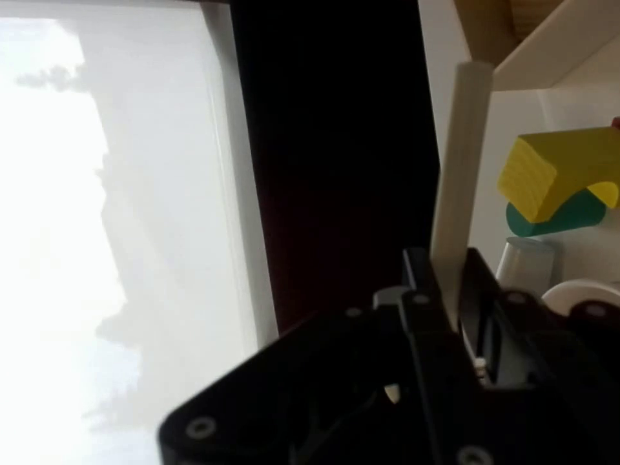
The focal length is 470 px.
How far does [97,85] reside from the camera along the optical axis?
1.04 m

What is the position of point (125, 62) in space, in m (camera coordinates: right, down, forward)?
(-0.390, -0.363, 1.055)

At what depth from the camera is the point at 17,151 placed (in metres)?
1.01

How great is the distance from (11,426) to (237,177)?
0.71 metres

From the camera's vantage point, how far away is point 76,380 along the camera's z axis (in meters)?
1.09

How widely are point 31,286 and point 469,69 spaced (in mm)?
1108

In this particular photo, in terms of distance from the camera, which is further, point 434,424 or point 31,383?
point 31,383

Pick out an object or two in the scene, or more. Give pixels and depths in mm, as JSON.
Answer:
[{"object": "white spoon", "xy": [462, 148], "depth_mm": 146}]

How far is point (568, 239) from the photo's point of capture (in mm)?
343

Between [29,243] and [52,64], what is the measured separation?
36.9cm

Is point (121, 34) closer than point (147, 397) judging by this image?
Yes

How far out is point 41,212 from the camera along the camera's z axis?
103.4 cm

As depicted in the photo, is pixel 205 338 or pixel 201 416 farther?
pixel 205 338

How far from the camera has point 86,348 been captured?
3.570 ft

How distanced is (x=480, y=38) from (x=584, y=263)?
0.594 feet

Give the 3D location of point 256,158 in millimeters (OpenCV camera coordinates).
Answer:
(-120, -170, 1103)

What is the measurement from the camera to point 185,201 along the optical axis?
112.6 centimetres

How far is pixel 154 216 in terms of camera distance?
3.635ft
